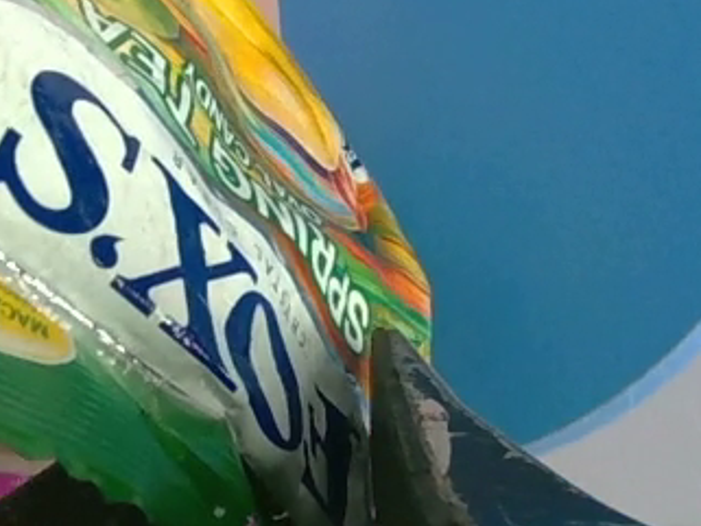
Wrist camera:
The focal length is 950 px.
the camera and the surface at (40, 431) less than 2 inches apart?
a: Yes
b: No
b: No

the camera and the surface at (298, 186) less than 8.8 inches apart?
a: Yes
b: No
a: Yes

the camera and the surface at (601, 507) less than 8.2 inches apart?
a: No
b: Yes
b: Yes

the camera and the surface at (590, 300) less than 10 inches apart?
a: Yes
b: No
a: Yes

